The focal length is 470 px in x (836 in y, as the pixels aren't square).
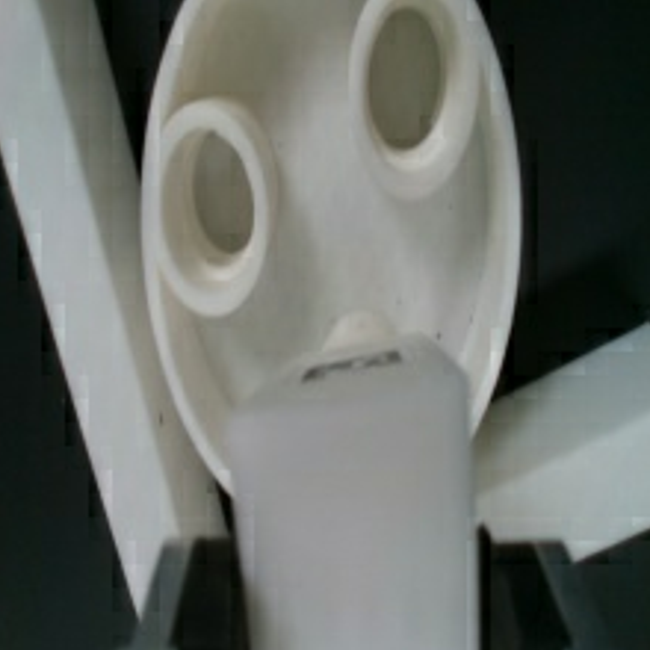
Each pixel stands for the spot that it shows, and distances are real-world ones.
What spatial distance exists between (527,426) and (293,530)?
0.323 ft

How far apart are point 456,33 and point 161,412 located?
10.2 centimetres

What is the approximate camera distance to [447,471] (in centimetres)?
7.2

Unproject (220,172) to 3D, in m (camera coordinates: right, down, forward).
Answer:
(-0.033, -0.027, 0.147)

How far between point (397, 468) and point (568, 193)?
107 millimetres

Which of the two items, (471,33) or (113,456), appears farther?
(113,456)

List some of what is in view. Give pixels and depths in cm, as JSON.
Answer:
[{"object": "seat", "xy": [320, 205], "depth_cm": 14.7}, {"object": "leg", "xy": [344, 515], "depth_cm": 7.2}]

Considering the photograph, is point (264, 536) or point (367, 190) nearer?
point (264, 536)

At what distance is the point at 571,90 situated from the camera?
0.14m

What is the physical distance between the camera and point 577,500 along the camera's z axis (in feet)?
0.43

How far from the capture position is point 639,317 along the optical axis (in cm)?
15.3

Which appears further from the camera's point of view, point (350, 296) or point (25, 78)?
point (350, 296)

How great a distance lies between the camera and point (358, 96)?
121 millimetres

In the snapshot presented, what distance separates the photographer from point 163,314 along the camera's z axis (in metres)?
0.14

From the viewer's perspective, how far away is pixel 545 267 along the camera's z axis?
0.498 feet

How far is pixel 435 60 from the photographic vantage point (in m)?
0.14

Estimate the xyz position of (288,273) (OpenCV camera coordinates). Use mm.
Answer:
(-12, -9, 151)

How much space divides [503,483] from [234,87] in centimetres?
10.1
